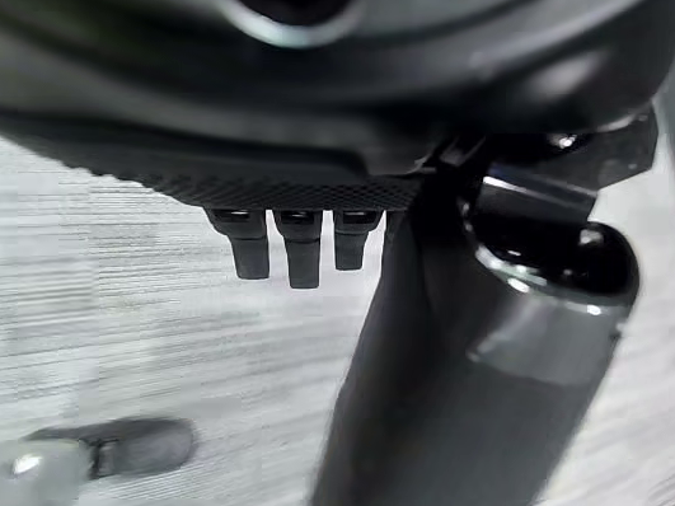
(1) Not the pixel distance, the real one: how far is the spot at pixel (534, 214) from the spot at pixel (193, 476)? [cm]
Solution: 64.1
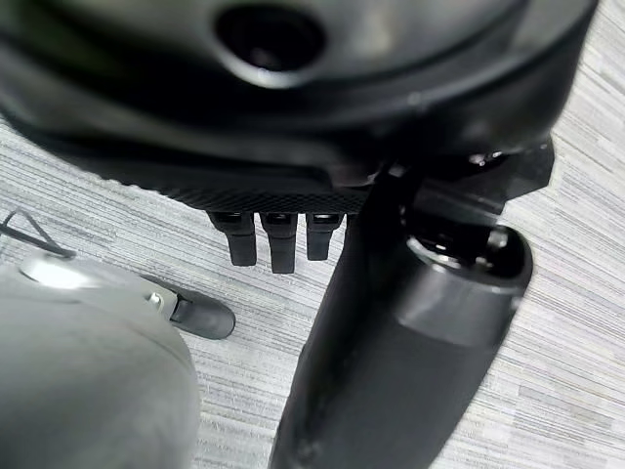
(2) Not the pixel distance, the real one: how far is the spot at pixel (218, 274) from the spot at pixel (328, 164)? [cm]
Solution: 54.6
